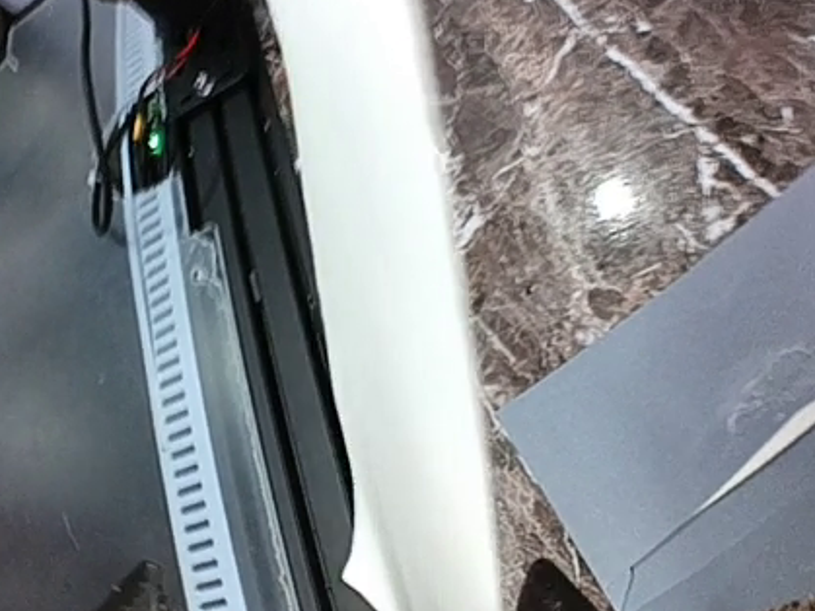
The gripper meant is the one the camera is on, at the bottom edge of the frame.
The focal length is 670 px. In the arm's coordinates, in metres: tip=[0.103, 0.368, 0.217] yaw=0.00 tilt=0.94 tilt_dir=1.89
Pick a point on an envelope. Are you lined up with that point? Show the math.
Envelope: at (755, 448)
Spot straight below the gripper: (531, 551)
Gap right in the image ≈ 0.102 m
Gap up in the image ≈ 0.032 m
Image right, in the arm's axes = (cos(yaw), sin(yaw)) = (cos(0.00), sin(0.00)) = (1.000, 0.000)
Image up, in the arm's axes = (-sin(yaw), cos(yaw)) = (0.000, 1.000)
Move = gap right × image right + gap up × image up = 0.102 × (1.000, 0.000) + 0.032 × (0.000, 1.000) = (0.102, 0.032) m
Goal = tip + move = (0.103, 0.368) + (0.102, 0.032) = (0.205, 0.400) m
Length of the move = √(0.102² + 0.032²) = 0.107 m
Lined up (within 0.02 m)? 0.107 ≥ 0.02, so no
